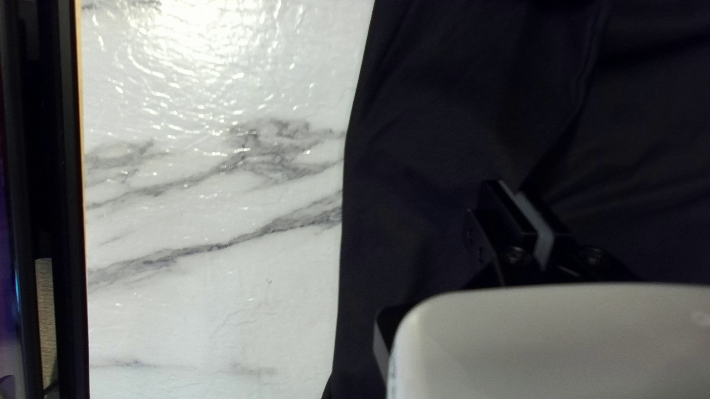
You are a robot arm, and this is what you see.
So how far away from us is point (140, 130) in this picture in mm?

approx. 221mm

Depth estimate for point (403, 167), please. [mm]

approx. 212mm

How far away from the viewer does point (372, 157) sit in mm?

approx. 214mm

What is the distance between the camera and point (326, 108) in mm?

approx. 212mm

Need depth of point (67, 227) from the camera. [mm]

approx. 236mm

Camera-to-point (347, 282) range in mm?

approx. 231mm

